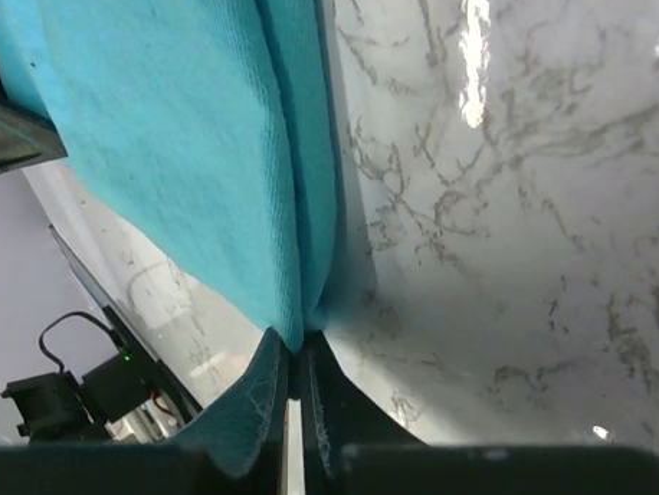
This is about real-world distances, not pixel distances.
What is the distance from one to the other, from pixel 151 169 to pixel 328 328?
0.070 m

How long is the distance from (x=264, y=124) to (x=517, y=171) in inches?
1.76

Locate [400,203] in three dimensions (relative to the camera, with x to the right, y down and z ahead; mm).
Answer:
(13, -8, 101)

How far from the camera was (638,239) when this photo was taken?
6.7 centimetres

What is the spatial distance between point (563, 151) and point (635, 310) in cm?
2.3

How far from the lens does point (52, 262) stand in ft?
2.715

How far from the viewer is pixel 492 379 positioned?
0.347 ft

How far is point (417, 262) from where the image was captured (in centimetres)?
10.6

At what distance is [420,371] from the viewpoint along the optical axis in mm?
126

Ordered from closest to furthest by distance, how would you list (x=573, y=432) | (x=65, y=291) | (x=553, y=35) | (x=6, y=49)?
(x=553, y=35), (x=573, y=432), (x=6, y=49), (x=65, y=291)

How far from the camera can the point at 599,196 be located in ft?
0.225

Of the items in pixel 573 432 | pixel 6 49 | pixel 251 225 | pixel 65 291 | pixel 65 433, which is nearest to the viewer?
pixel 573 432

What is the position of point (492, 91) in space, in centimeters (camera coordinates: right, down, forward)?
(2.1, -2.0, 7.3)

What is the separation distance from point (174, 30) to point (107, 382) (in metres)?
0.533

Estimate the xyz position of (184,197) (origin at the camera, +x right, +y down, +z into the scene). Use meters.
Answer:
(-0.040, -0.014, 0.154)

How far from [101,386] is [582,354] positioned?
57.2 cm

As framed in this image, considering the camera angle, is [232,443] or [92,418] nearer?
[232,443]

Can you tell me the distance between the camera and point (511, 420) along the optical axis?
0.355 ft

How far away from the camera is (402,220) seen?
0.103 m

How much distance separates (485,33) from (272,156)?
0.149 feet

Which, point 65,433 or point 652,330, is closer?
point 652,330

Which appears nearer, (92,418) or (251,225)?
(251,225)

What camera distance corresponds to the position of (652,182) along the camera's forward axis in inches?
2.46
